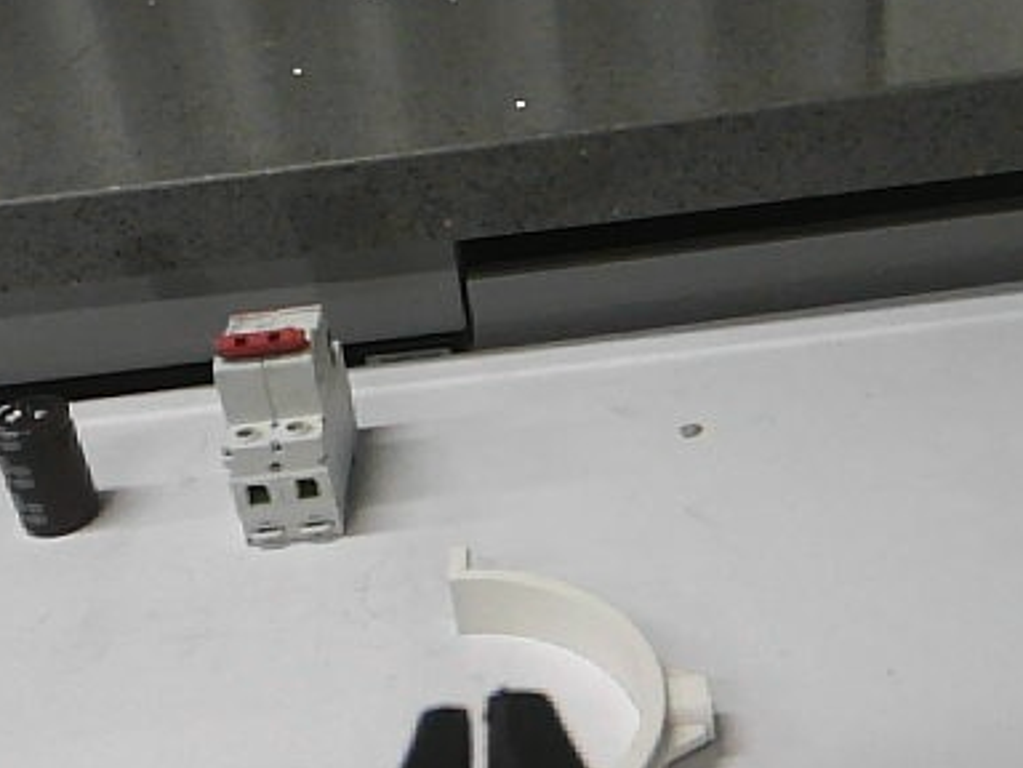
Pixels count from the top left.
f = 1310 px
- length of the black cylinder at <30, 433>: 5.2cm
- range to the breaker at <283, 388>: 45.6cm
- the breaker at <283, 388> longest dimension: 8.3cm
